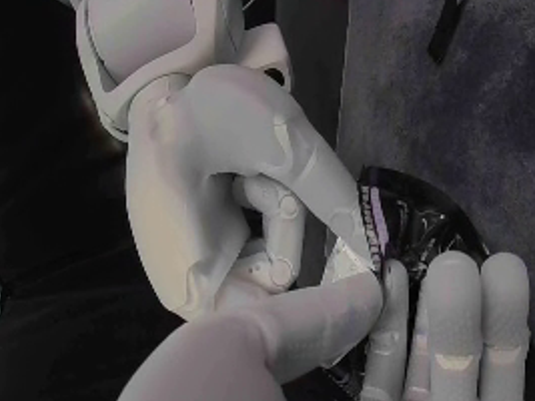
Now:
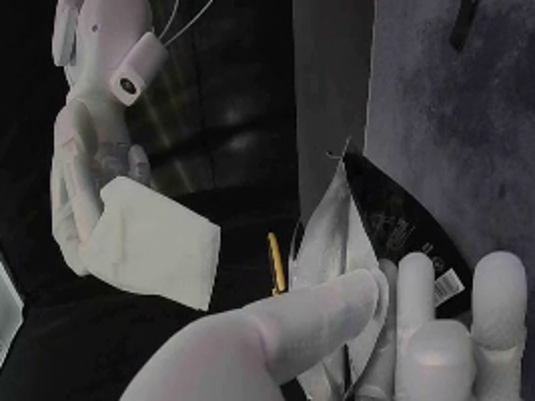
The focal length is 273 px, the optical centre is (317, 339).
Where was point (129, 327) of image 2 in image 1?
[107, 324]
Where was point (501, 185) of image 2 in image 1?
[478, 240]
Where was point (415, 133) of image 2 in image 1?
[385, 157]
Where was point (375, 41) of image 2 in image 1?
[349, 45]
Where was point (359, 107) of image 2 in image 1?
[332, 117]
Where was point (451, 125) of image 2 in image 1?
[424, 154]
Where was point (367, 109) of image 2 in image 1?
[339, 121]
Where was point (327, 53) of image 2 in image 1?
[305, 53]
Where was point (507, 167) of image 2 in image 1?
[487, 219]
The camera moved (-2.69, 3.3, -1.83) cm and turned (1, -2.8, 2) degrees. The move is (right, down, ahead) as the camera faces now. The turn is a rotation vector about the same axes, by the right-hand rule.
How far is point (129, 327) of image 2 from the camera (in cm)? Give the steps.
In image 1: (107, 324)
Lens distortion: too large to triangulate
Estimated depth ≈ 94.6 cm
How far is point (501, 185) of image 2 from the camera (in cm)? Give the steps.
In image 1: (478, 240)
Lens distortion: too large to triangulate
Estimated depth ≈ 12.4 cm
